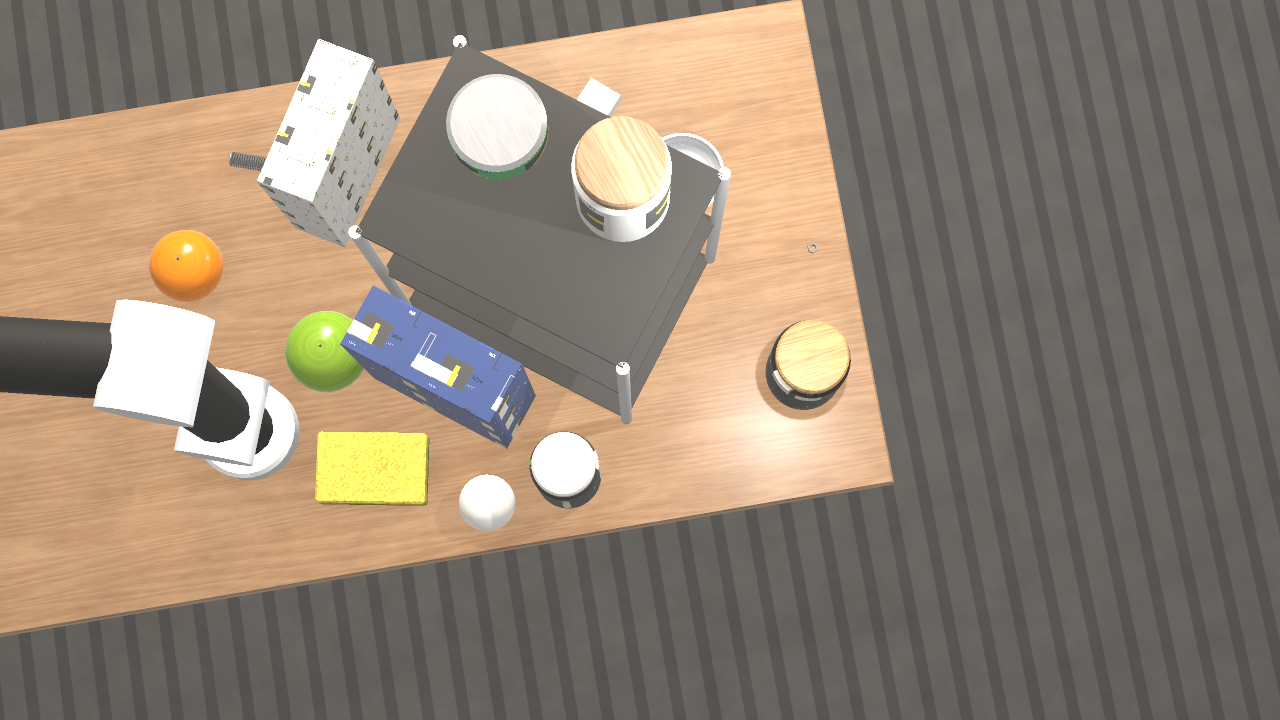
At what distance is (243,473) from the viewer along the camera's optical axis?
189.1 cm

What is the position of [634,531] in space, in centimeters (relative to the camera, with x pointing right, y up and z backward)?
(-0.7, -23.4, -256.1)

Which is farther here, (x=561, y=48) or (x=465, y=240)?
(x=561, y=48)

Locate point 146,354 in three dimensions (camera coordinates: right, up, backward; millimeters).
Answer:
(-367, 4, -1396)

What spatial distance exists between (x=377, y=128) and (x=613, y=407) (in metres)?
0.37

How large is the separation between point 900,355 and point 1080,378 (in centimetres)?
25.0

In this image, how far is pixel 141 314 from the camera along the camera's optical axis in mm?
1400

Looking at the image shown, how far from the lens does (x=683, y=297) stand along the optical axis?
194.6 cm

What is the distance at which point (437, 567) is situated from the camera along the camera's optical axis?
2.55m

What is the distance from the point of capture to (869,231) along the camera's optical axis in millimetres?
2624

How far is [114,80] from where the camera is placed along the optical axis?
265.9 cm

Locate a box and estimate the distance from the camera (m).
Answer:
(440, 366), 1.719 m

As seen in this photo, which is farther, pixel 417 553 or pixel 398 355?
pixel 417 553

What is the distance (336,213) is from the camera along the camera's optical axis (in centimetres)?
186.8

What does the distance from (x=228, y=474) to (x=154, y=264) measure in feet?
0.74

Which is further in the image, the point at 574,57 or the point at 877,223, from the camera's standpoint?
the point at 877,223

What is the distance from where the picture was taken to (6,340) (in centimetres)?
141.8

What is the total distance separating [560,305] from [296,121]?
1.188ft
